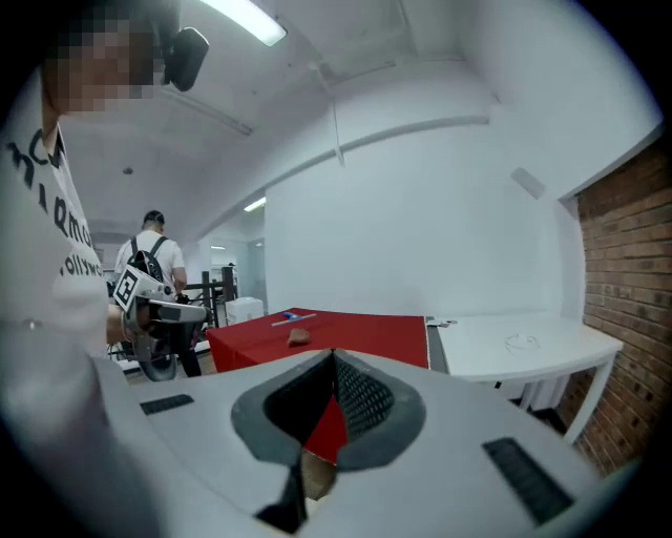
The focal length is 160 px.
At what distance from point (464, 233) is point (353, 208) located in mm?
809

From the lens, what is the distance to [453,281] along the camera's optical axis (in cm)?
86.6

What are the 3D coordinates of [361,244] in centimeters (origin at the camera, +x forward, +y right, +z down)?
(117.3, 20.3, -21.1)

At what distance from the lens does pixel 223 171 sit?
7.711 feet

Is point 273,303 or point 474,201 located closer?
point 474,201

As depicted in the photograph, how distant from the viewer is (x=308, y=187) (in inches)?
55.92

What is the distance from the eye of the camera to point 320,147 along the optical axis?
129.1 cm

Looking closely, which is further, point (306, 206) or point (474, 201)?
point (306, 206)

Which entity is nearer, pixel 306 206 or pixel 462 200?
pixel 462 200

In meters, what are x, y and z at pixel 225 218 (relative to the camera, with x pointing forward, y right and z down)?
(2.406, -1.928, -0.960)

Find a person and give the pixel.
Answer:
(150,257)

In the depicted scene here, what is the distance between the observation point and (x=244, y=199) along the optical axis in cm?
192.9

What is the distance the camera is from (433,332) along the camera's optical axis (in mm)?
695

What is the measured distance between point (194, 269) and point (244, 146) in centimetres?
335.4

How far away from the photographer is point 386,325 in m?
0.886

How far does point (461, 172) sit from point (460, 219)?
0.333 m

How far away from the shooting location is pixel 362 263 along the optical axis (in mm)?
1172

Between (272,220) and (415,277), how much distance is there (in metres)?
1.557
